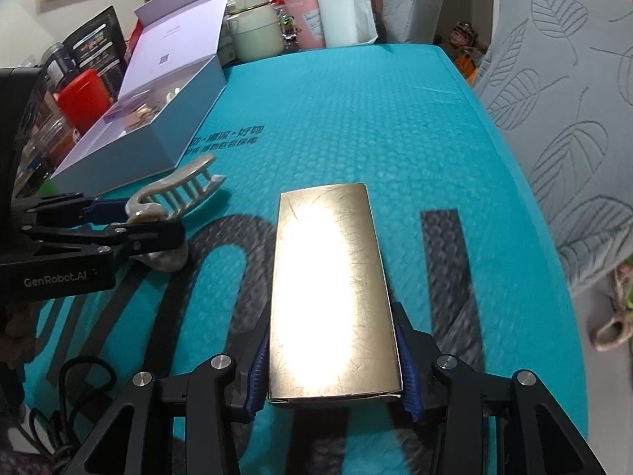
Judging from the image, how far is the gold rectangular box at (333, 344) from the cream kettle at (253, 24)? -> 52.1 cm
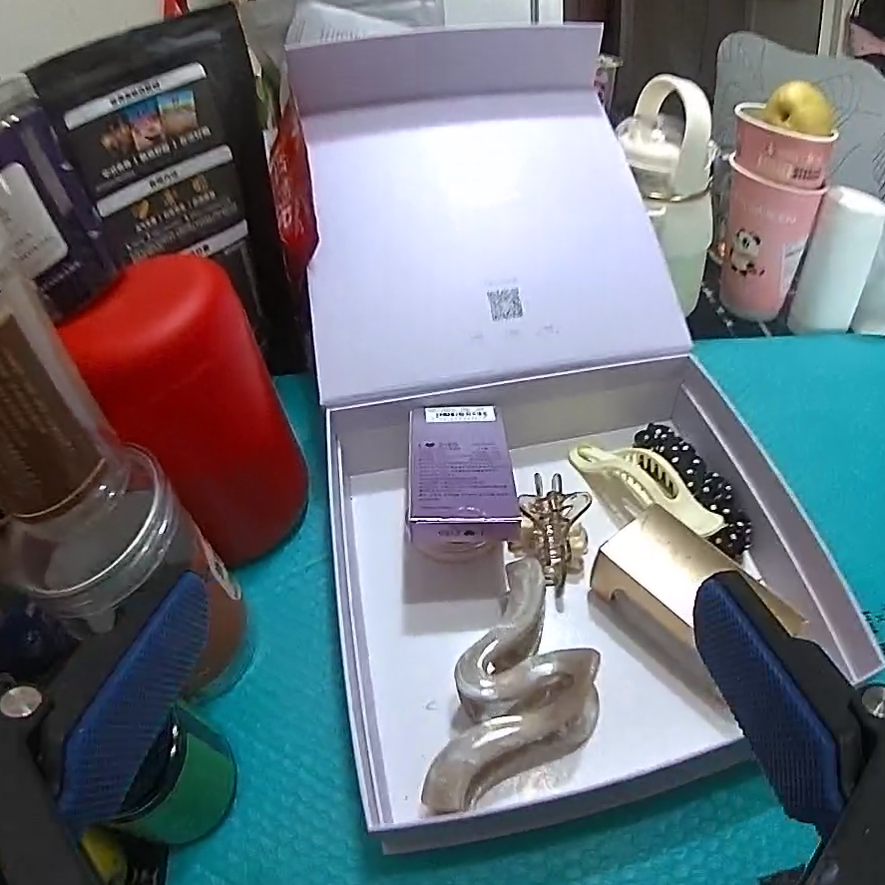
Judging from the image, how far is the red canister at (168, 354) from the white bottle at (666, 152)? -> 34.6 cm
